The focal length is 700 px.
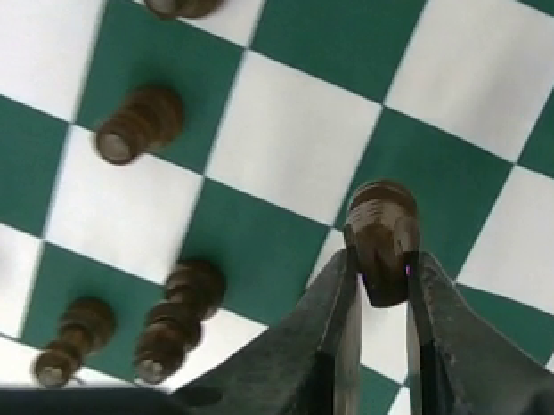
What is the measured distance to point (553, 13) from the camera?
158 millimetres

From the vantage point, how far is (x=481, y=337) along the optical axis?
9.4 centimetres

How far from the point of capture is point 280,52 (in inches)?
6.89

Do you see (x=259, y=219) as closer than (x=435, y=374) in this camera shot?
No

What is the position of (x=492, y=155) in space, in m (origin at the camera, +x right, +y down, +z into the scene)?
(0.056, -0.013, 0.174)

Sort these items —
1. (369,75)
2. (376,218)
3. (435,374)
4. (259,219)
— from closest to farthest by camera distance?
(435,374) → (376,218) → (369,75) → (259,219)

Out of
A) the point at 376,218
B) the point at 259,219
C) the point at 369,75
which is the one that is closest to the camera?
the point at 376,218

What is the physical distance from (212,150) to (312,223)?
0.033 metres

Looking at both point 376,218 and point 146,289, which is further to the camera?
point 146,289

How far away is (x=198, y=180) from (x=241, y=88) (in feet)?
0.095

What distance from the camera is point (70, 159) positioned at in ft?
0.650

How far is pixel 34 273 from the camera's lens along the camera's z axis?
0.215 m

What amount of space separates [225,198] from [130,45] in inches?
1.82

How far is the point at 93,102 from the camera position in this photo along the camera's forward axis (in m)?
0.190

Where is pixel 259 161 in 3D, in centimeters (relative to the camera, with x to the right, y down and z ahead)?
(-0.4, -1.2, 18.8)

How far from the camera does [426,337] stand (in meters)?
0.096

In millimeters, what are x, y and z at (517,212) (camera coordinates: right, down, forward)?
(64, 2, 179)

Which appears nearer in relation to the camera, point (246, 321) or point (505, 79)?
point (505, 79)

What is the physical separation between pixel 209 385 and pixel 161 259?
0.124 metres

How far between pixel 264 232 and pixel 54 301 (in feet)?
0.223

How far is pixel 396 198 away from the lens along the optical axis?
160 mm

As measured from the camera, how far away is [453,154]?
17.6 cm
